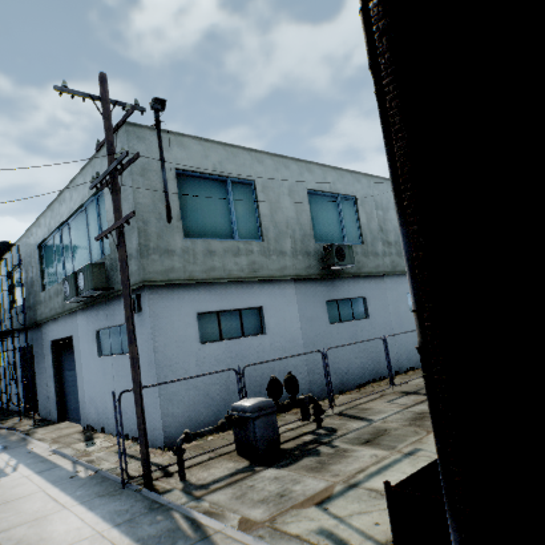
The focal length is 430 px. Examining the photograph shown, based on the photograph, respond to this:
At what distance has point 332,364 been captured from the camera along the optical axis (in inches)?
694

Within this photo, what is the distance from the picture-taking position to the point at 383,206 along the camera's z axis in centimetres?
2228

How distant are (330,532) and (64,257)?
1620 centimetres

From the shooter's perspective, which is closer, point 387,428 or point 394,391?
point 387,428

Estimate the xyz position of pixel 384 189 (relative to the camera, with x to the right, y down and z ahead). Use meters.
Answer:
(5.75, -4.26, 22.68)

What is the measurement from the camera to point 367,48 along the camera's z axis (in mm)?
4505

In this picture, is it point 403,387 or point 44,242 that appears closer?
point 403,387

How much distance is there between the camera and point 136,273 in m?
12.7

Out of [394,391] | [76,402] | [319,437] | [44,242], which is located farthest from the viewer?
[44,242]

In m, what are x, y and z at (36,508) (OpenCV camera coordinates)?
(-5.11, 5.11, 8.67)

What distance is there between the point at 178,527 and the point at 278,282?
33.8 feet

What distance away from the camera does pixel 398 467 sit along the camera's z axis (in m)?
8.76

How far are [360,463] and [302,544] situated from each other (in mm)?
3469

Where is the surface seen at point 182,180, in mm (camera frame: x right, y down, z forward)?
(-3055, -3103, 14321)

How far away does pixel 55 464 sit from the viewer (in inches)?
474

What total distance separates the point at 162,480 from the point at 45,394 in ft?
48.1

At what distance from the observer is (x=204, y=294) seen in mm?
13956

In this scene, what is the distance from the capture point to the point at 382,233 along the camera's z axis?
21738 millimetres

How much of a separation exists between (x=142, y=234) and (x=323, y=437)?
309 inches

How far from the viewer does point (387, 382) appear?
19266mm

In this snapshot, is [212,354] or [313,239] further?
[313,239]

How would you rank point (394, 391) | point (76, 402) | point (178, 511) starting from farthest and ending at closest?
point (76, 402) > point (394, 391) > point (178, 511)

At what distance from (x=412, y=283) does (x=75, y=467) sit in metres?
11.5
